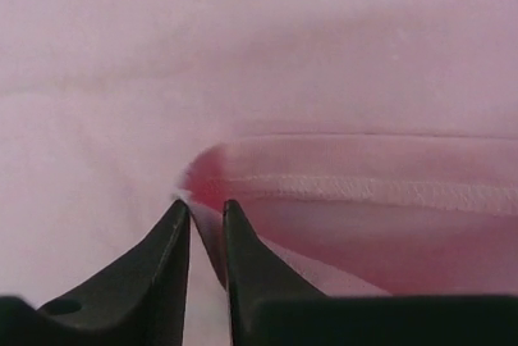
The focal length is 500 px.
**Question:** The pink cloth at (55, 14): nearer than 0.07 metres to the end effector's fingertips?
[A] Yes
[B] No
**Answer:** [B]

